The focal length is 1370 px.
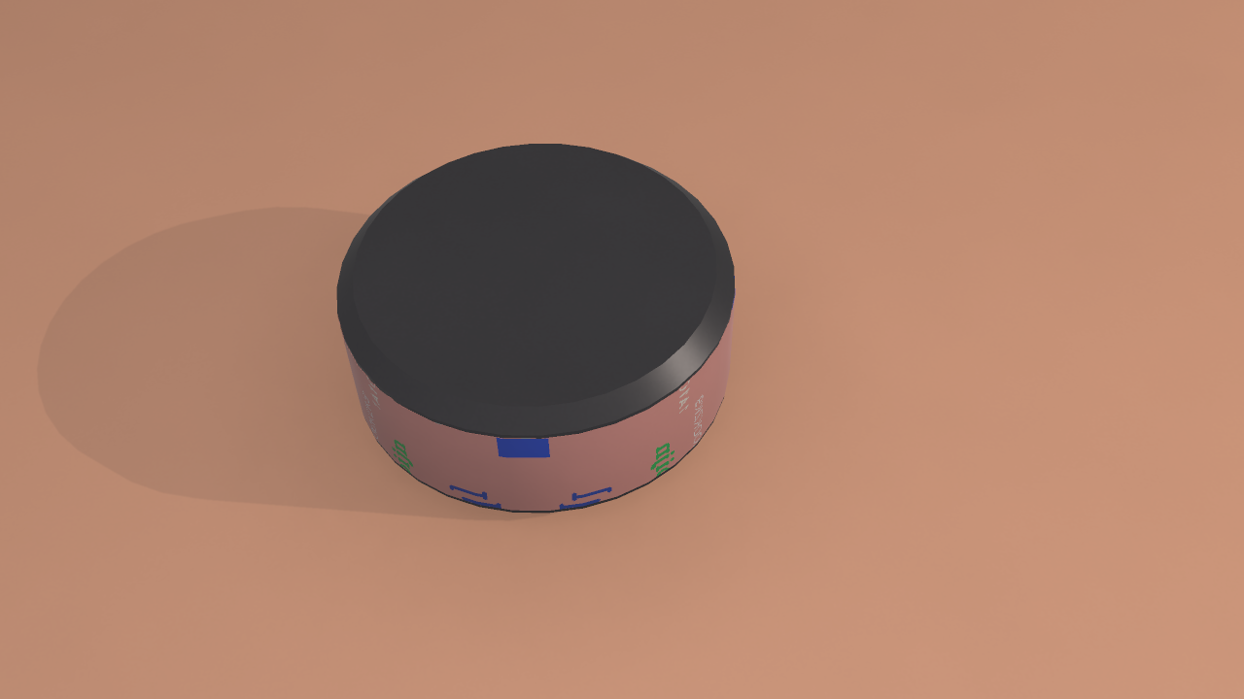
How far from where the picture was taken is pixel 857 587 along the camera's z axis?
0.279m

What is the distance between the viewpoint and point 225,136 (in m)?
0.372

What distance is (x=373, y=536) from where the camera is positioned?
288 mm

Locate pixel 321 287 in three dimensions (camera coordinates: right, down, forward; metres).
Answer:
(-0.073, -0.015, 0.335)

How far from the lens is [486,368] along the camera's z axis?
272mm

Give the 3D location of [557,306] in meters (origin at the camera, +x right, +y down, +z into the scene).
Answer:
(-0.013, -0.009, 0.282)

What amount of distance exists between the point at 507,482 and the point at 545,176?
7.3 centimetres

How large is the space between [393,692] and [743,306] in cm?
12.4

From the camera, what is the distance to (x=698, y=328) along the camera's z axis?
0.913 ft

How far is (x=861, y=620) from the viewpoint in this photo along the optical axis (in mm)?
274

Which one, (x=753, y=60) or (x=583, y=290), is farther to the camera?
(x=753, y=60)

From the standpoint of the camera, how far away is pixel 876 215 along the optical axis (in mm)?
349

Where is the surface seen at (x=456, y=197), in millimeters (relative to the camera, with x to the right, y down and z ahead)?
(-37, -34, 304)

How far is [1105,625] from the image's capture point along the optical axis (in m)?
0.272

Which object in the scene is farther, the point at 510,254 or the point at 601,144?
the point at 601,144

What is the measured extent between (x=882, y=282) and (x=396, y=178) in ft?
0.423

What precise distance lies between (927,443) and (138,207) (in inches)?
8.16

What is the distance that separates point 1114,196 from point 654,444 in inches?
5.94

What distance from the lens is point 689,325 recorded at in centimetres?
27.8

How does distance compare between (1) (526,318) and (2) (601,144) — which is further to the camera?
(2) (601,144)

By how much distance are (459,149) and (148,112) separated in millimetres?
89
